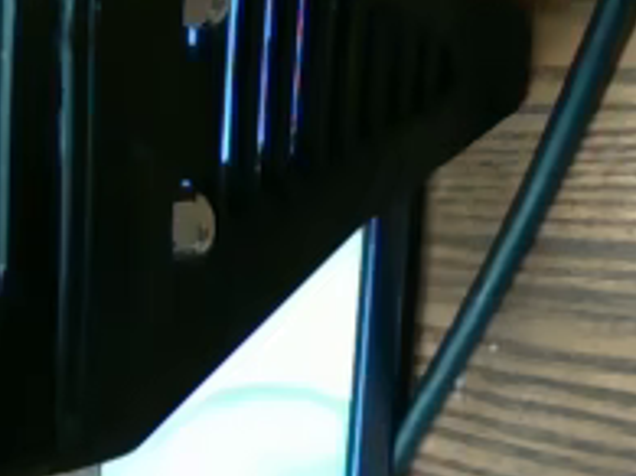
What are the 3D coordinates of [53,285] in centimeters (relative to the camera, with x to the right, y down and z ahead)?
(-2.1, 0.4, 8.9)

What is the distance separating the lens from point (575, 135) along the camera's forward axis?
0.137 metres

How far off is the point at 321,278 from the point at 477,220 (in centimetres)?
2.7

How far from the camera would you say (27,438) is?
0.092 m

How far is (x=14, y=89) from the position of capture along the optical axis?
0.271 ft

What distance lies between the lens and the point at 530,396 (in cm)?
15.1

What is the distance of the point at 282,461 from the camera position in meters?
0.178

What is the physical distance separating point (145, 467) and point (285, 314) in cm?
5.4

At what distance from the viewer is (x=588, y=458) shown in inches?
5.69

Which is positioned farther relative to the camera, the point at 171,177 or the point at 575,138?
the point at 575,138

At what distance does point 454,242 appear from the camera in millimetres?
157

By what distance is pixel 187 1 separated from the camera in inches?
3.66

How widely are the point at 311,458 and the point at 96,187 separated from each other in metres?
0.094

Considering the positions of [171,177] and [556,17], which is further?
[556,17]

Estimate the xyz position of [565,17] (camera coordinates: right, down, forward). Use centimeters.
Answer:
(3.3, -3.0, 13.7)

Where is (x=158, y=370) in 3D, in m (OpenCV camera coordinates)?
(-0.014, 0.012, 0.099)

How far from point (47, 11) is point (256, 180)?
1.28 inches

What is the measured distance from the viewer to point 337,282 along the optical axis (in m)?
0.163

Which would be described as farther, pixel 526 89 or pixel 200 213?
pixel 526 89

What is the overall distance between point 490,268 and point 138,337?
67mm

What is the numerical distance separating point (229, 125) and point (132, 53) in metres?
0.020
